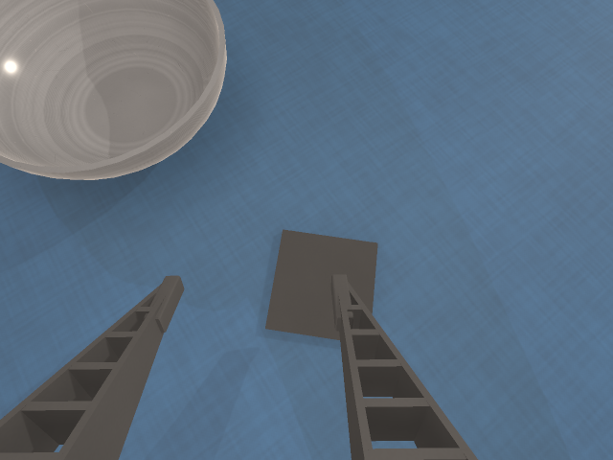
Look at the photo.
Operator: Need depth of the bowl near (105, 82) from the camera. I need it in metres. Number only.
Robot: 0.201
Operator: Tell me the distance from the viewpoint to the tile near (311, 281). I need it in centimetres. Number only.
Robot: 16.5
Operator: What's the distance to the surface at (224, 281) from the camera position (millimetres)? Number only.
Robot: 168
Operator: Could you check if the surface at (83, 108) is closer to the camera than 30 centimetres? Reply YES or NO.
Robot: YES
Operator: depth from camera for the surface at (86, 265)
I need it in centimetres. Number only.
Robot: 17.0
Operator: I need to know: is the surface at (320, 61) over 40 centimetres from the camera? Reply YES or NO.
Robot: NO
